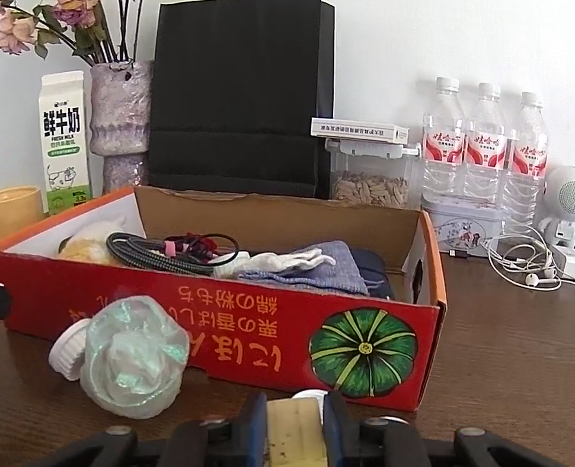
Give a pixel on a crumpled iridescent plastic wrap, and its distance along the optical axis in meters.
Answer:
(134, 355), 0.206 meters

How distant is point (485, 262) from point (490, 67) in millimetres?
304

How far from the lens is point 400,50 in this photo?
61.1 centimetres

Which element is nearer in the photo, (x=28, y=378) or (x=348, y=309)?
(x=348, y=309)

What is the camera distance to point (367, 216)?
17.37 inches

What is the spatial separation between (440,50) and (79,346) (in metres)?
0.61

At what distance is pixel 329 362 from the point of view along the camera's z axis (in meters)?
0.24

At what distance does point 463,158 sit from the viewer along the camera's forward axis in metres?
0.58

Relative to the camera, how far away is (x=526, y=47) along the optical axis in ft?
1.82

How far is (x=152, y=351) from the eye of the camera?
0.697ft

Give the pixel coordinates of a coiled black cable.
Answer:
(157, 248)

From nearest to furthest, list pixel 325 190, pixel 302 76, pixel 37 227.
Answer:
1. pixel 37 227
2. pixel 302 76
3. pixel 325 190

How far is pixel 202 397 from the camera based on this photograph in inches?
9.80

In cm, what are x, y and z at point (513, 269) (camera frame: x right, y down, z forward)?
(27.3, 3.6, 48.3)

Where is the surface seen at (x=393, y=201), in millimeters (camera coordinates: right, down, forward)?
(134, -43, 553)

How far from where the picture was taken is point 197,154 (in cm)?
62.0

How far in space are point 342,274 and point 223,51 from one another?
399 millimetres

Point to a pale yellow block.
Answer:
[294, 438]

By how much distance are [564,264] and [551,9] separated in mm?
395

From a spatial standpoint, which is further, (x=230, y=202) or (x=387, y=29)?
(x=387, y=29)
